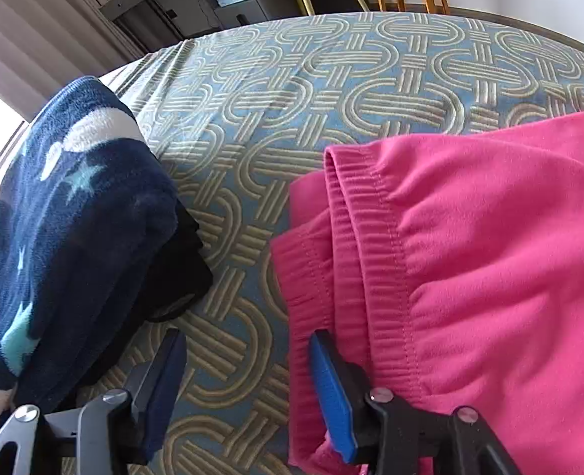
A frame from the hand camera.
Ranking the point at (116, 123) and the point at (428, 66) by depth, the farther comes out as the point at (428, 66).
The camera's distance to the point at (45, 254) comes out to 4.4 inches.
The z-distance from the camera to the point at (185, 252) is 7.6 inches.
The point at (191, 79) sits 13.0 inches from the camera.
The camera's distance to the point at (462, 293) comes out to 4.0 inches.
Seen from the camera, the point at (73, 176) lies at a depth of 4.8 inches.
